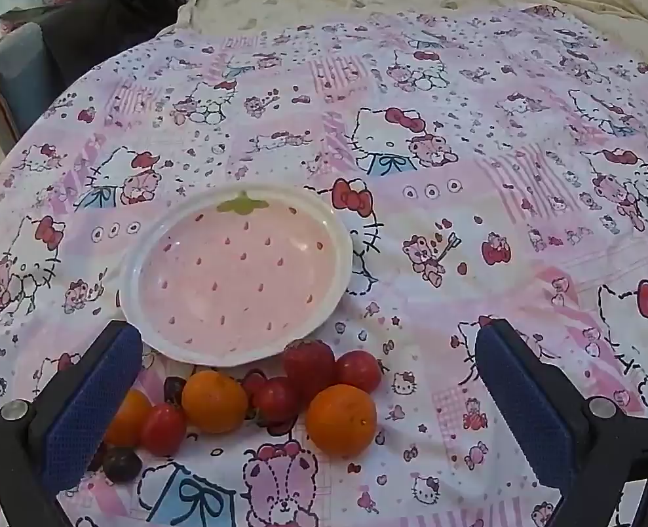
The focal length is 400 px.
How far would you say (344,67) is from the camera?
0.56 m

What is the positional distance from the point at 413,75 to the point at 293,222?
323 mm

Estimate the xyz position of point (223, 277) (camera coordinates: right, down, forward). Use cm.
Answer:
(-8.7, 1.3, 34.6)

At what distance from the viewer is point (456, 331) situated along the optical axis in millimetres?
265

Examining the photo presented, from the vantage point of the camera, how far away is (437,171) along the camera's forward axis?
38.4cm

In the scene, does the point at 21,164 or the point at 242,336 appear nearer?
the point at 242,336

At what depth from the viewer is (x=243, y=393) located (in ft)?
0.83

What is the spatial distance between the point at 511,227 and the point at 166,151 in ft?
1.34

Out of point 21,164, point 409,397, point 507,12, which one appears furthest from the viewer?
point 507,12

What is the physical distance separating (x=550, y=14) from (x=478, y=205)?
74.3 cm

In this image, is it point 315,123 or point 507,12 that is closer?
point 315,123

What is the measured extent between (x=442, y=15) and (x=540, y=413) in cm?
95.5

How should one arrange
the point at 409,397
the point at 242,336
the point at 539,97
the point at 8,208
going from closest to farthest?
the point at 409,397 < the point at 242,336 < the point at 8,208 < the point at 539,97

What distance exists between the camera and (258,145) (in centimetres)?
46.3

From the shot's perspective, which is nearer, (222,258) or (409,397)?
(409,397)

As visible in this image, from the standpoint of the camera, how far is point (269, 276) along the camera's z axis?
34.4 cm

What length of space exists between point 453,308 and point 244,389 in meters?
0.16

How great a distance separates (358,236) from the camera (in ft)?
1.14

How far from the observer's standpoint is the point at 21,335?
276 mm

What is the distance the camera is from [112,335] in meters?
0.10

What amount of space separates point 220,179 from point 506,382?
37.5cm

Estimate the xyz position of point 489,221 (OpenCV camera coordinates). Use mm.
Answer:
(146, -34, 334)

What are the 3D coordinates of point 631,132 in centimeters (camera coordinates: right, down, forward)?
(40.0, -15.1, 38.8)
